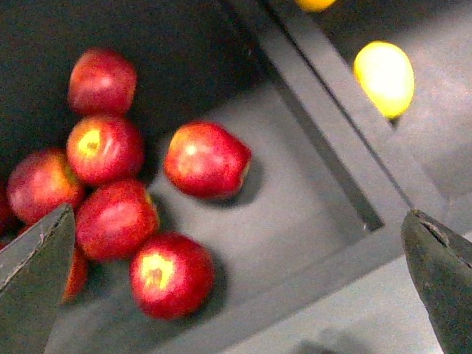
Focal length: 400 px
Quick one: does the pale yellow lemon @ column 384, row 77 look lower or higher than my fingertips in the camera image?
higher
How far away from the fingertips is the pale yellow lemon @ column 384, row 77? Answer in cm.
32.7
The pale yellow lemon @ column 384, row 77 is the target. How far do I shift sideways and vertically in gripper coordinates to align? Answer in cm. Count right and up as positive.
(16.0, -7.4)
